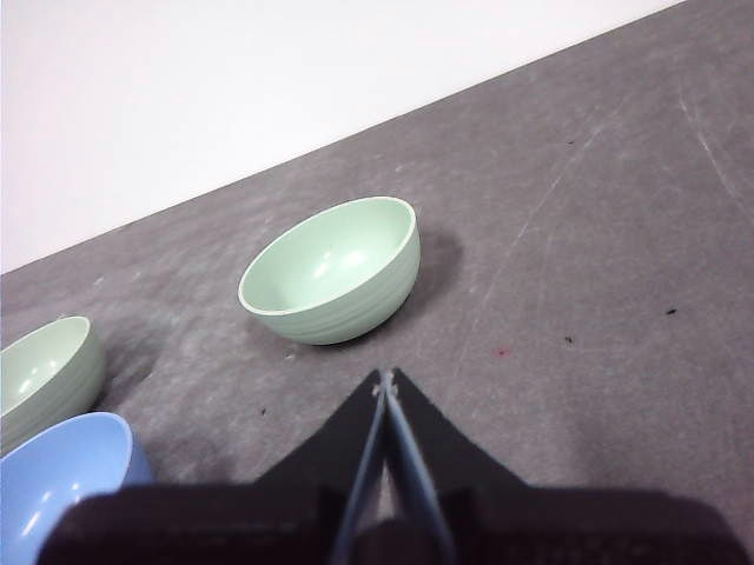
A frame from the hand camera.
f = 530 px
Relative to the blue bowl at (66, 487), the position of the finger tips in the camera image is higher.
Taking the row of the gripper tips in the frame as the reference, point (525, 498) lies below it.
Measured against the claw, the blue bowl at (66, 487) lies left.
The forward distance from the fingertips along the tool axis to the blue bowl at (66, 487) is 14.3 centimetres.
